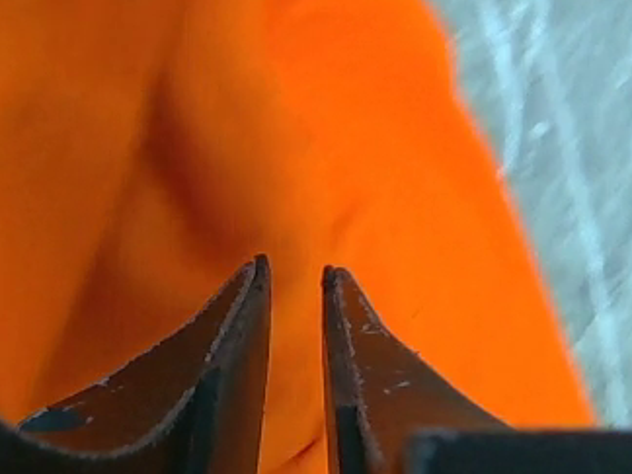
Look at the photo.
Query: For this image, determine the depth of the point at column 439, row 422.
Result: Roughly 0.078 meters.
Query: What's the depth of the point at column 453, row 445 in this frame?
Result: Around 0.033 meters.
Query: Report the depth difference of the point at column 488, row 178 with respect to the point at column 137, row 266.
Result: It's 0.061 meters farther away.
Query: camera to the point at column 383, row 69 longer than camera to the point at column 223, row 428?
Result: yep
